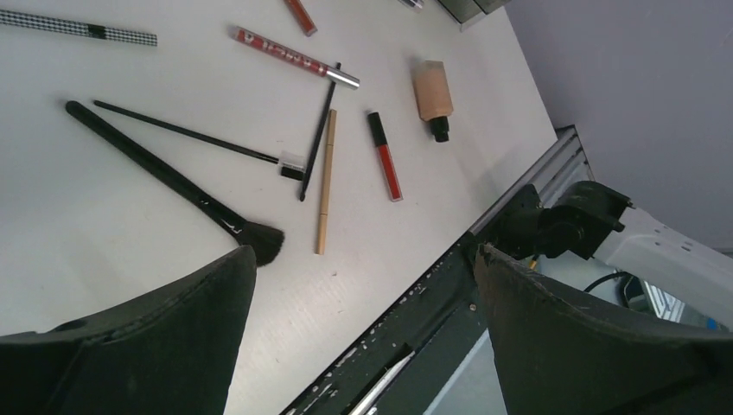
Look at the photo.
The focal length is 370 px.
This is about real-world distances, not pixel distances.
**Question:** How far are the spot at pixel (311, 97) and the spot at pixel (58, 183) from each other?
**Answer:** It's about 22.7 cm.

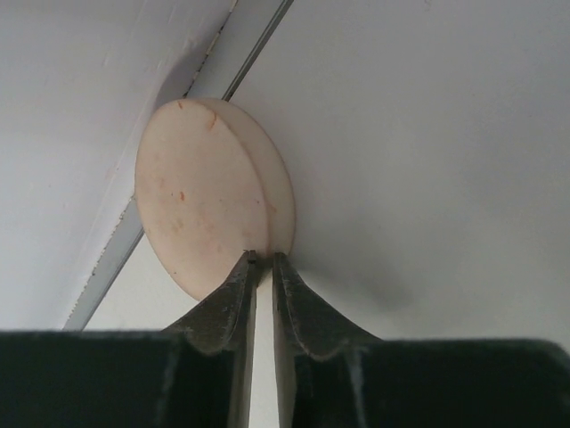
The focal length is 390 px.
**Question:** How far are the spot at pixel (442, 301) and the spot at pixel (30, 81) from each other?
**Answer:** It's about 16.3 cm.

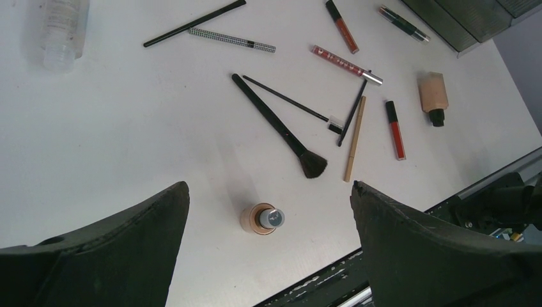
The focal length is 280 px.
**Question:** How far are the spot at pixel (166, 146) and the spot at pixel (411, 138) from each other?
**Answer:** It's about 40.4 cm.

